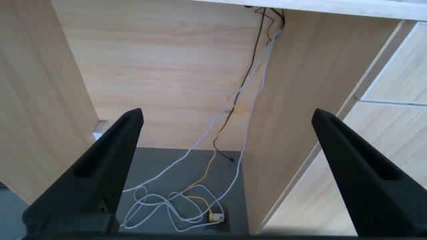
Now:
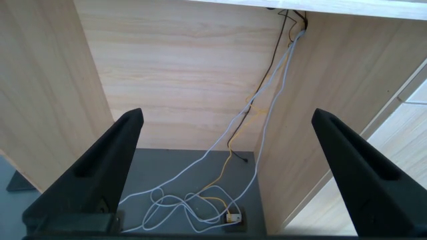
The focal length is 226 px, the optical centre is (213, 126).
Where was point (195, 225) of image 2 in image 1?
[177, 224]
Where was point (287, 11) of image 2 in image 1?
[264, 9]
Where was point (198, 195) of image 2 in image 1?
[182, 194]
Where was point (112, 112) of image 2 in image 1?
[96, 110]
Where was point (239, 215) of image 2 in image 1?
[221, 215]
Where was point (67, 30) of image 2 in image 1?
[43, 27]
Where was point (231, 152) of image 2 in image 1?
[216, 151]
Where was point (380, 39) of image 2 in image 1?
[342, 36]
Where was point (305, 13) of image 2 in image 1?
[282, 11]
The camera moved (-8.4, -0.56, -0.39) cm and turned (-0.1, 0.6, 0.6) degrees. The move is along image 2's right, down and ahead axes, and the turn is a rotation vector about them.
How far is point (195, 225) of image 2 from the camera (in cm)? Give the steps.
Same point in image 1: (177, 224)
Lens distortion: small
Corrected for the turn = (177, 224) rotated by (0.1, -0.6, -0.6) degrees = (176, 224)
Parallax in x = 176 - 195 = -19 px
Pixels from centre = 176 - 213 = -37 px
Depth = (focal length * move right - pixels from centre * move ahead) / parallax = (226 * (-8.4) - (-37) * (-0.39)) / (-19) = (-1898.4 - 14.43) / (-19) = -1912.83 / (-19) = 100.7 cm
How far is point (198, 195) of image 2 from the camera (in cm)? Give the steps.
Same point in image 1: (182, 194)
Lens distortion: small
Corrected for the turn = (182, 194) rotated by (0.1, -0.6, -0.6) degrees = (180, 194)
Parallax in x = 180 - 198 = -18 px
Pixels from centre = 180 - 213 = -33 px
Depth = (focal length * move right - pixels from centre * move ahead) / parallax = (226 * (-8.4) - (-33) * (-0.39)) / (-18) = (-1898.4 - 12.87) / (-18) = -1911.27 / (-18) = 106.2 cm
